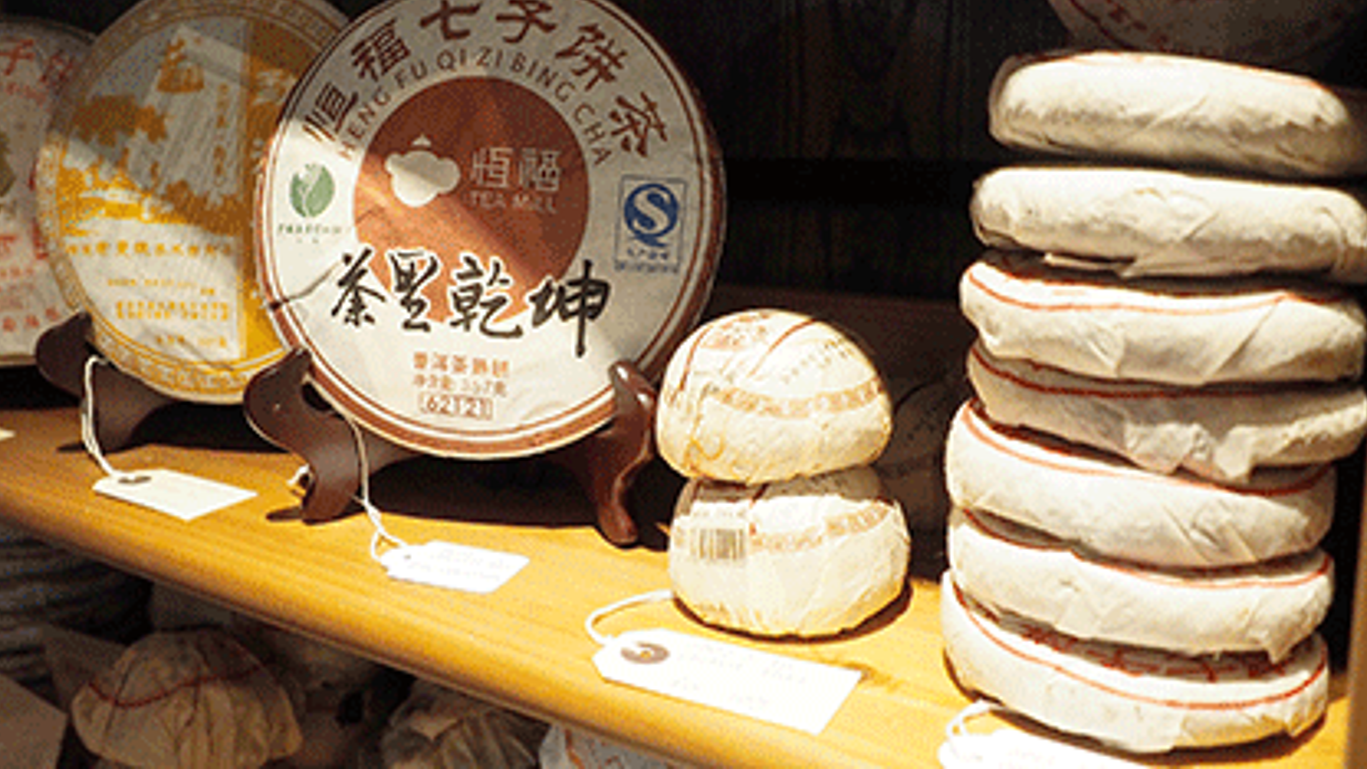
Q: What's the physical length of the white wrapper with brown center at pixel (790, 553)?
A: 9.6 centimetres
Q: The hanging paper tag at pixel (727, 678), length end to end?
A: 9.9 centimetres
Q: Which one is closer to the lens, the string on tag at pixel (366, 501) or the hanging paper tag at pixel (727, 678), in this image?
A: The hanging paper tag
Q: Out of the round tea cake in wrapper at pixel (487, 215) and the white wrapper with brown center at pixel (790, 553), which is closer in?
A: The white wrapper with brown center
